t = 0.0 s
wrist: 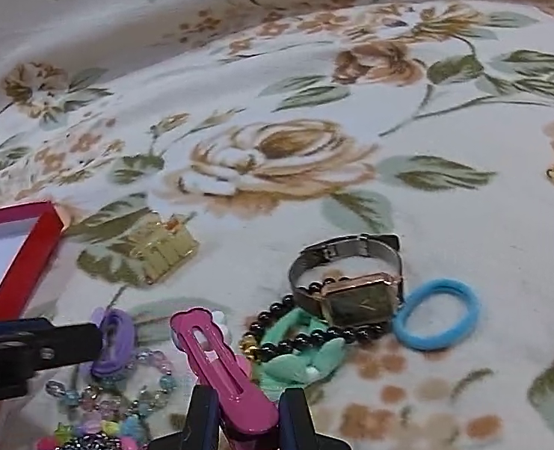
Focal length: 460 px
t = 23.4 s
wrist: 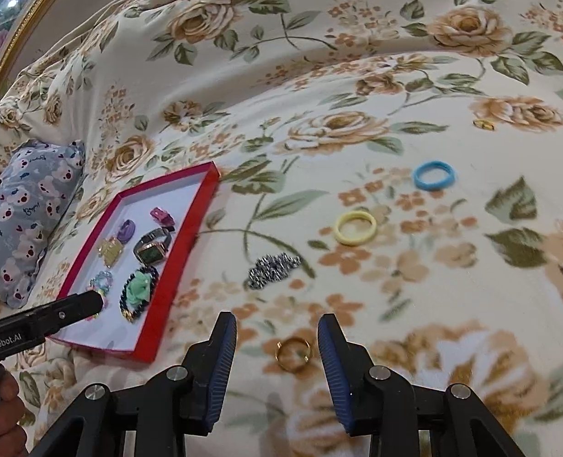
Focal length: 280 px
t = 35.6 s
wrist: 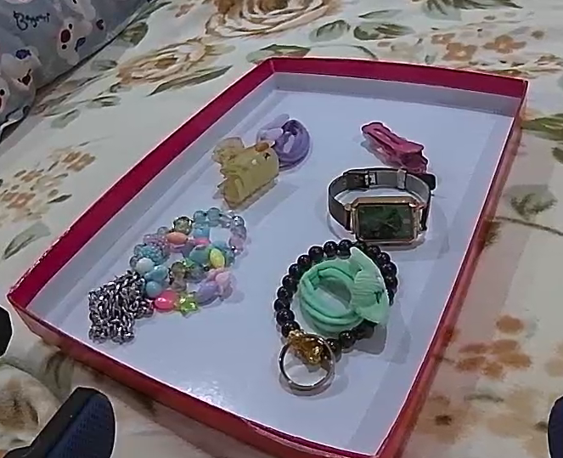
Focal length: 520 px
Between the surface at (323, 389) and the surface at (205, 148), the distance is 22.1 cm.
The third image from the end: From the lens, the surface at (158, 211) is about 33.2 cm away.
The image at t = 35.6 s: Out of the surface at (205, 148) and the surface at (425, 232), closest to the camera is the surface at (425, 232).
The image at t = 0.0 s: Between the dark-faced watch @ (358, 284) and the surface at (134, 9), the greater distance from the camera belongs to the surface at (134, 9).
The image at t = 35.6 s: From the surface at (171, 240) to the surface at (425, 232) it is 14.1 cm.
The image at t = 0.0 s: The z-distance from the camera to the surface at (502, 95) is 33.3 cm.
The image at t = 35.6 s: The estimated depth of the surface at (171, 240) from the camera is 29.6 cm.
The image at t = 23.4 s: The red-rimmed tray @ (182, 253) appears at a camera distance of 29.4 cm.
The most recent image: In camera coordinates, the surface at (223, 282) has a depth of 26.0 cm.
